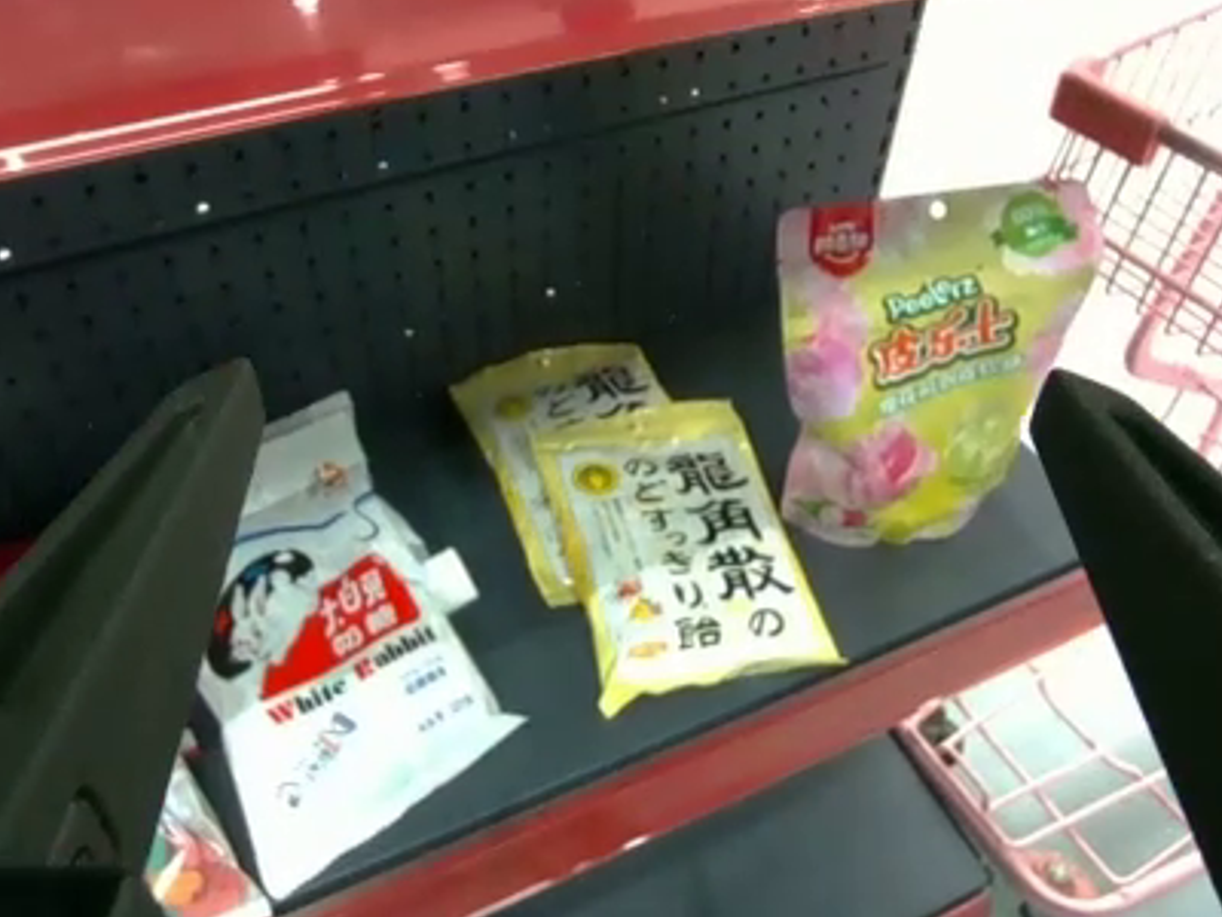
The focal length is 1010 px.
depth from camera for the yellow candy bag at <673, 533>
It's roughly 56.8 cm from the lens.
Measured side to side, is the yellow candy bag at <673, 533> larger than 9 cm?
yes
